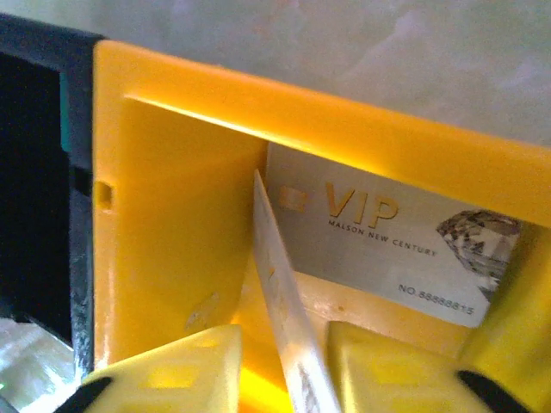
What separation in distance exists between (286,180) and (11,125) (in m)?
0.143

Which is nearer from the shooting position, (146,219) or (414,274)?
(146,219)

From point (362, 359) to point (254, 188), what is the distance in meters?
0.081

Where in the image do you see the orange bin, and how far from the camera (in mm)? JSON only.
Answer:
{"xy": [172, 198], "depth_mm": 97}

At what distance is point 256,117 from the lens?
0.201 feet

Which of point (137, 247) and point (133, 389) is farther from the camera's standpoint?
point (137, 247)

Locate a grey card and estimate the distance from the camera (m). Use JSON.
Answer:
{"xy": [387, 232], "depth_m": 0.119}

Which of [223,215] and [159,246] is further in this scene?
[223,215]

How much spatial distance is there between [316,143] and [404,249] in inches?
2.98

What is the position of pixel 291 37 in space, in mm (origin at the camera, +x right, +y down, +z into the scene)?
(5, -66, 130)

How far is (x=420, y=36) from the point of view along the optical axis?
0.367 feet

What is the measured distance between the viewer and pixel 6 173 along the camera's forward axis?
173 mm

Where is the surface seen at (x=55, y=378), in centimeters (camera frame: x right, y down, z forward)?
(-20.4, 15.7, 30.5)

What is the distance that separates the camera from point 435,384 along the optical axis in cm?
6.0

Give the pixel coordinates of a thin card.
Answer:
(274, 275)

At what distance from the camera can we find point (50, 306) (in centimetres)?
19.8

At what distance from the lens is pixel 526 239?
99 mm

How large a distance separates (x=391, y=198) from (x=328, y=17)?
0.070 meters

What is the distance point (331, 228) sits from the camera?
5.06 inches

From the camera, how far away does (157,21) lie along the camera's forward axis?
15.5 cm
